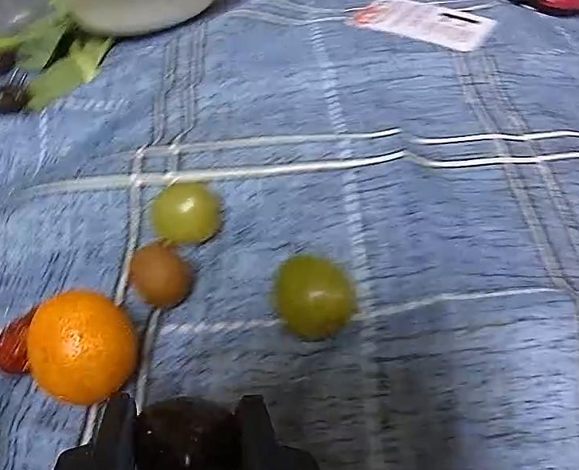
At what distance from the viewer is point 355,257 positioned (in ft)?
0.541

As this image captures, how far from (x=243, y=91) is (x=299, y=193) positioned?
8.4cm

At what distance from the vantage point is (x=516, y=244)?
0.523 feet

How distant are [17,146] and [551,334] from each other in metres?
0.266

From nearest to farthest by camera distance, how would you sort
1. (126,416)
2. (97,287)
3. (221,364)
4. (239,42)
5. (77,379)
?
(126,416) < (77,379) < (221,364) < (97,287) < (239,42)

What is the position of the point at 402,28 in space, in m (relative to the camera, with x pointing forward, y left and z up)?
(0.274, -0.073, 0.124)

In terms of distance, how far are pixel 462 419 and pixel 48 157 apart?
0.225 metres

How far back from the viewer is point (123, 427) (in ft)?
0.310

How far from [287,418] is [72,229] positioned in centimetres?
12.4

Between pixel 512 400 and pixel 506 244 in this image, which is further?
pixel 506 244

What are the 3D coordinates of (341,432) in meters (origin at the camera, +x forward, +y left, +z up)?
(0.125, -0.016, -0.053)

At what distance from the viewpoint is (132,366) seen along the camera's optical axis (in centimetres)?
13.4

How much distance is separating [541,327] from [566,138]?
103mm

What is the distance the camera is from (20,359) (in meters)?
0.146

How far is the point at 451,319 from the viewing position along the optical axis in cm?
14.4

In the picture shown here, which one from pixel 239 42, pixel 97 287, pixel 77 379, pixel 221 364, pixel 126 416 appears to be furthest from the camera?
pixel 239 42

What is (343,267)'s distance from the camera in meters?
0.163

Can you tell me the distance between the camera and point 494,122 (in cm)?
20.5

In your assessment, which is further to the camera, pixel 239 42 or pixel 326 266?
pixel 239 42

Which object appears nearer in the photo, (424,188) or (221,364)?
(221,364)

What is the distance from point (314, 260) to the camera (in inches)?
5.70

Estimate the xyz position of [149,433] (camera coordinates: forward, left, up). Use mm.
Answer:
(102, 31, -46)

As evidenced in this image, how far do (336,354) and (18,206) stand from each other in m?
0.164
